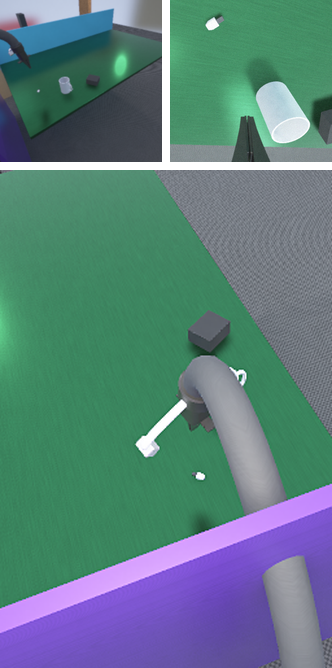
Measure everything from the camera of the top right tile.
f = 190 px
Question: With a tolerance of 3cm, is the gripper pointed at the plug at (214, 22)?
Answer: no

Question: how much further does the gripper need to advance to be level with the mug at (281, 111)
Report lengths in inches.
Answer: Something like 6.1in.

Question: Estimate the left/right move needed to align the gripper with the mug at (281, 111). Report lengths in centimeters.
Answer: That's 7.9cm to the right.

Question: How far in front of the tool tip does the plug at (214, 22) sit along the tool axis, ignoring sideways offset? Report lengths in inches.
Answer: About 8.0in.

